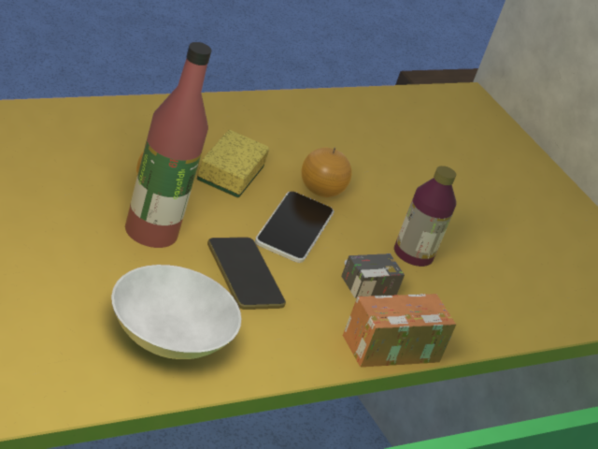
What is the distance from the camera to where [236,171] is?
212.7 cm

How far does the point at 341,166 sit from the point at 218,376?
1.580ft

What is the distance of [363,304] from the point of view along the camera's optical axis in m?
1.894

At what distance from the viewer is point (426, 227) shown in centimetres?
208.5

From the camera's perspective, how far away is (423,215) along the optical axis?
2077 millimetres

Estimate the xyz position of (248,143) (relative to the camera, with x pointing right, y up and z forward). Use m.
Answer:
(-0.078, 0.124, 2.198)

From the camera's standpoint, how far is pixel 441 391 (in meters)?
2.830

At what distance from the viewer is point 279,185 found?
219.8 centimetres

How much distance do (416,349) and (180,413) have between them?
13.87 inches

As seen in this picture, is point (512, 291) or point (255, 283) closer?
point (255, 283)

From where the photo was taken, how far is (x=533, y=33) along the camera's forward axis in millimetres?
2515

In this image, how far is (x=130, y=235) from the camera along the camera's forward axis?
1.991m

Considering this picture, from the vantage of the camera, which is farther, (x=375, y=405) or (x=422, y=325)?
(x=375, y=405)

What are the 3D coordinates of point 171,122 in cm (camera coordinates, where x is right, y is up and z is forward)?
(-16.7, 13.4, 187.9)

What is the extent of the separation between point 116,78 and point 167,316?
208.7cm

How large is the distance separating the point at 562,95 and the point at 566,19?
0.130m

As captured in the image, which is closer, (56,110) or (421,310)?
(421,310)
